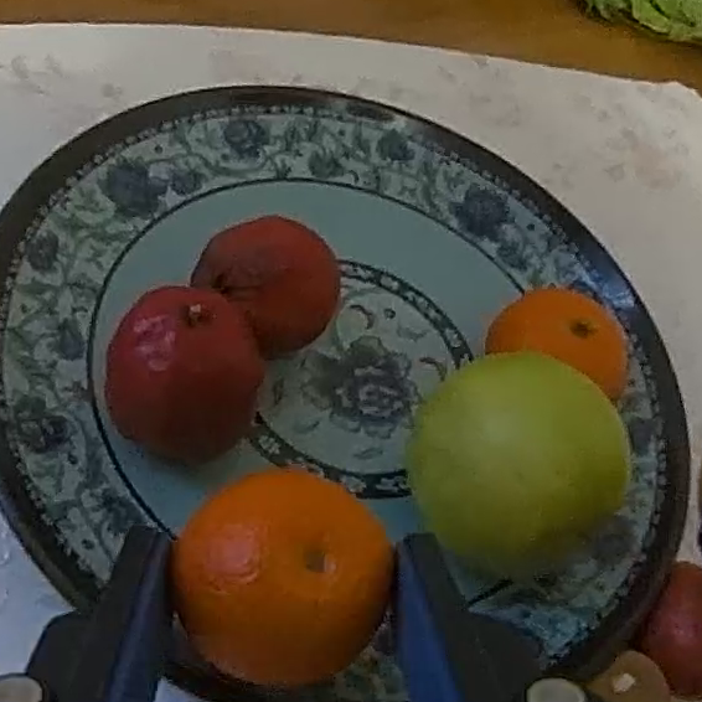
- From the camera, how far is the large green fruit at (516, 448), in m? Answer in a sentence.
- In camera coordinates, the large green fruit at (516, 448) has a depth of 0.128 metres.
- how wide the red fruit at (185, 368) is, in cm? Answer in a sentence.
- The physical width of the red fruit at (185, 368) comes out to 3.0 centimetres.
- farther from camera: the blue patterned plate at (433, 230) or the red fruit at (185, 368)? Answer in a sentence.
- Given the blue patterned plate at (433, 230) and the red fruit at (185, 368), the farther one from the lens is the blue patterned plate.
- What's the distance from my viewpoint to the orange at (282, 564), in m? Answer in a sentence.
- Relative to the camera, the orange at (282, 564) sits at a depth of 0.106 metres.
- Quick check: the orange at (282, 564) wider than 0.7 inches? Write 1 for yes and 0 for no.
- 1
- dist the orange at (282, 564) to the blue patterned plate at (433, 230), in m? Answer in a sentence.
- The estimated distance from the blue patterned plate at (433, 230) to the orange at (282, 564) is 0.135 metres.
